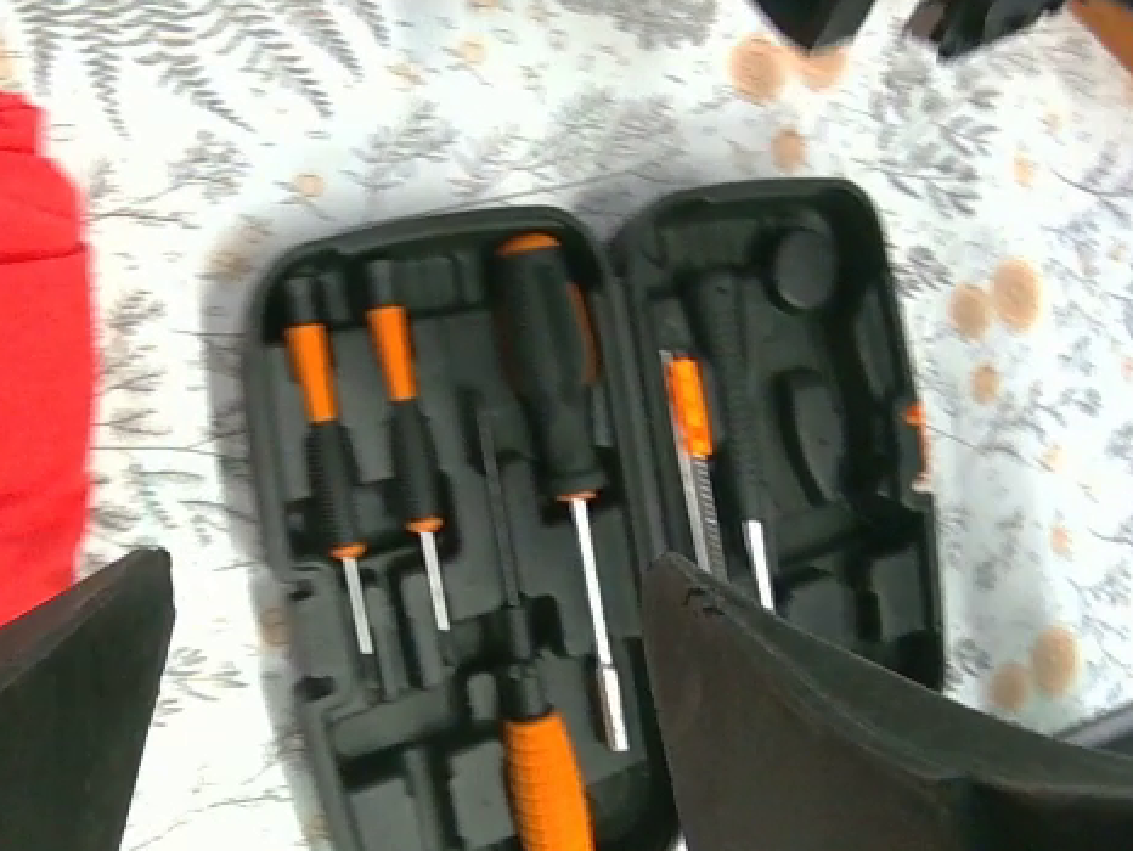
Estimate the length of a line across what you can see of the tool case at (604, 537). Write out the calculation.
True size ≈ 25.0 cm
Opposite edges: (535, 208), (670, 850)
Apparent size = √((670 − 535)² + (850 − 208)²) = 656 px
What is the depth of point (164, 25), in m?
0.315
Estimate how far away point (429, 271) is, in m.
0.342
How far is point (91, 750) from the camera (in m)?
0.112
